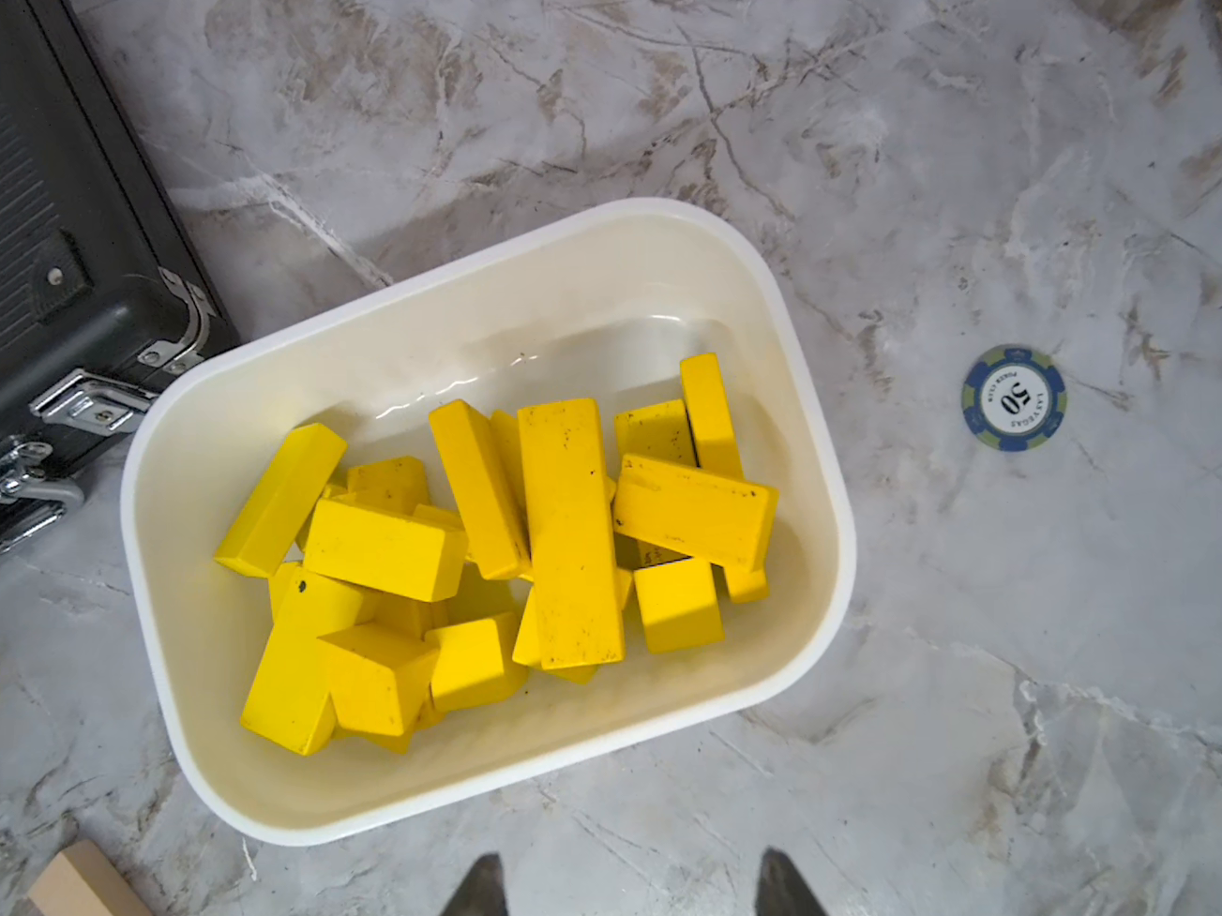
Question: If the left arm grips the small yellow block located at column 393, row 553 across its width and the right arm grips the white bin located at column 574, row 311 the same way, which arm's gripper is open narrower, right arm or left arm?
Answer: Left arm

Question: Would a sticker reading 'bigger of the pair' be misplaced if it went on the white bin located at column 574, row 311 rather than the small yellow block located at column 393, row 553?
Answer: No

